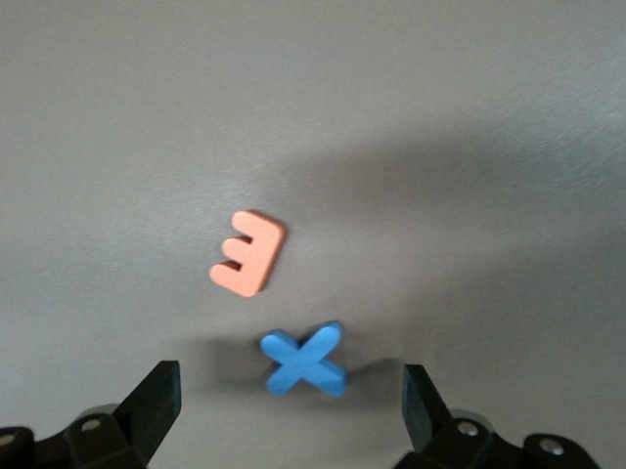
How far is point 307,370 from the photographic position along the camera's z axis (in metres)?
0.14

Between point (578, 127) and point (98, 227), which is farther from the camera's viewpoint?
point (98, 227)

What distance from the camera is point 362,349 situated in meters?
0.14

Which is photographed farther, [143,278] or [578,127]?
[143,278]

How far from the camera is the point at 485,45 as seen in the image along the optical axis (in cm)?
12.8

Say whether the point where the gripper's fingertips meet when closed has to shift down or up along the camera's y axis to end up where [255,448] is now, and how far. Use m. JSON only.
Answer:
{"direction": "down", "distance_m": 0.023}

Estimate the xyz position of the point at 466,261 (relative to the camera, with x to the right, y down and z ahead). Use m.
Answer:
(0.054, 0.008, 0.136)

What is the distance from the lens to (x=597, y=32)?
0.406 ft

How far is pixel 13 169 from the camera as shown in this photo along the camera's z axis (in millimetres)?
153

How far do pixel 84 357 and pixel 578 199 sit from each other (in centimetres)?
20.0

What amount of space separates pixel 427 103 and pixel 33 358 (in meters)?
0.19

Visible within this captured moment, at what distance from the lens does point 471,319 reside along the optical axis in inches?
5.45

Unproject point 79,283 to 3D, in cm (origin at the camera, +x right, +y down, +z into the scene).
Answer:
(-9.7, 1.9, 15.5)

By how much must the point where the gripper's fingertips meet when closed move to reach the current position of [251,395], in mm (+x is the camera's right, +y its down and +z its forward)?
(-15, 1, -13)

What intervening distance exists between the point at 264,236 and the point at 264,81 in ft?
0.19

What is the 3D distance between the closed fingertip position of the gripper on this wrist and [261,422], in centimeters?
2.1

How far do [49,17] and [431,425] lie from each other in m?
0.20

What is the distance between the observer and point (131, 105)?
5.72 inches

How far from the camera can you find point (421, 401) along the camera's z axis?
4.88 inches

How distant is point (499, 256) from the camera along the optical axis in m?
0.14

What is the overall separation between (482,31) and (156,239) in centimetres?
14.0

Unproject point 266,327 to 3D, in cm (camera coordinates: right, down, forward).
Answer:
(-1.9, 3.5, 14.8)

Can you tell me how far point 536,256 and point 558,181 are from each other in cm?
2.7

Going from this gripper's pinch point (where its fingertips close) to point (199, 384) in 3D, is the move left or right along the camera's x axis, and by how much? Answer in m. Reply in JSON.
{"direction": "left", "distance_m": 0.037}
